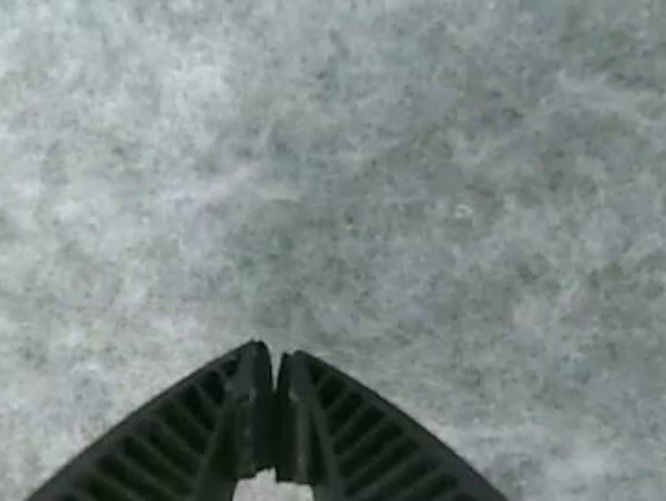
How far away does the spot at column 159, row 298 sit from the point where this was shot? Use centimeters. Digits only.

13

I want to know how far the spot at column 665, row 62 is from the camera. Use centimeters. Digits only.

12

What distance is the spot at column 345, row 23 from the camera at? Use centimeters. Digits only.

12

